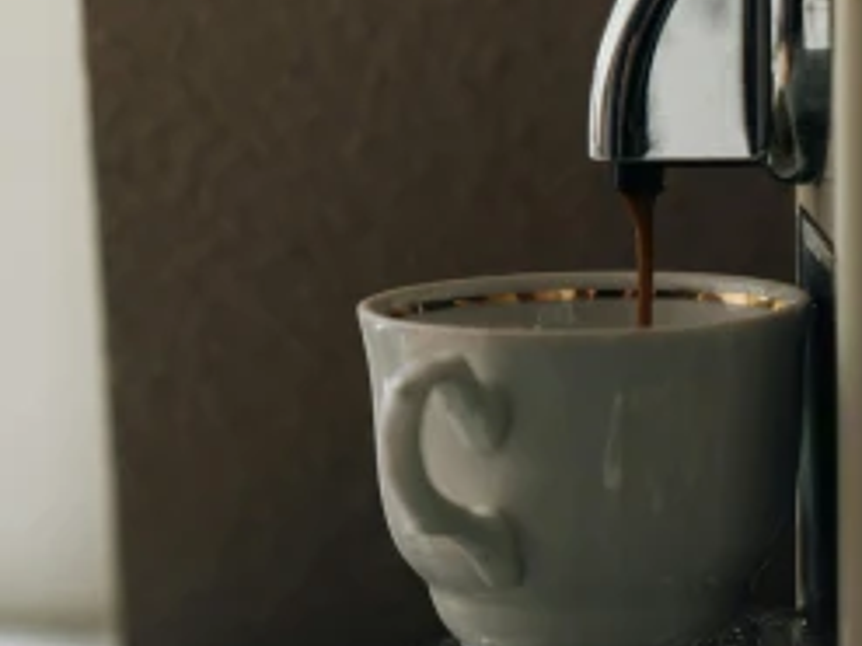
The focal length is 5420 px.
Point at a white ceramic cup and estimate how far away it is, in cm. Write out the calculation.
Pixel: (588, 459)
Endpoints: (382, 466), (797, 452)
Size in the image = sqrt((797 - 382)^2 + (466 - 452)^2) = 415 px
Real size ≈ 7.7 cm
Depth = focal length * real size / size in the image = 5420 * 7.7 / 415 = 100.6 cm
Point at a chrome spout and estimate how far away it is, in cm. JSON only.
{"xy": [685, 43], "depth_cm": 103.9}
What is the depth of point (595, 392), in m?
0.998
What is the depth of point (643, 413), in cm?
100.1
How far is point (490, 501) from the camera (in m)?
1.004
